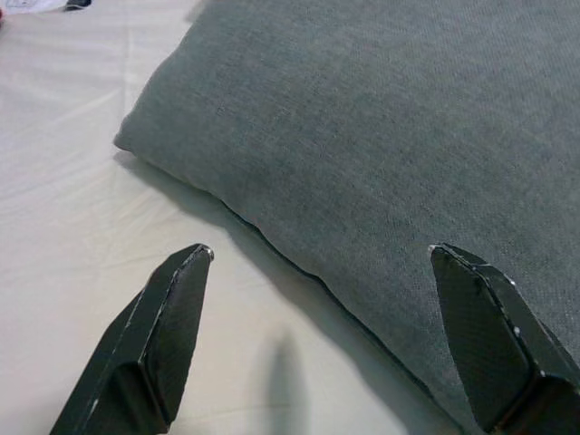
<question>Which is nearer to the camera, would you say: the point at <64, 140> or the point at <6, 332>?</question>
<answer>the point at <6, 332></answer>
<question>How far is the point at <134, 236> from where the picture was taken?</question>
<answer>26.1 centimetres</answer>
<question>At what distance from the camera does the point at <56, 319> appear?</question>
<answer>22.7 centimetres</answer>
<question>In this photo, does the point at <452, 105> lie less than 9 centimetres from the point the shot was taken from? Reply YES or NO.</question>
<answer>NO</answer>
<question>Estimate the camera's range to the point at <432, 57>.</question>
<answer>14.6 centimetres</answer>
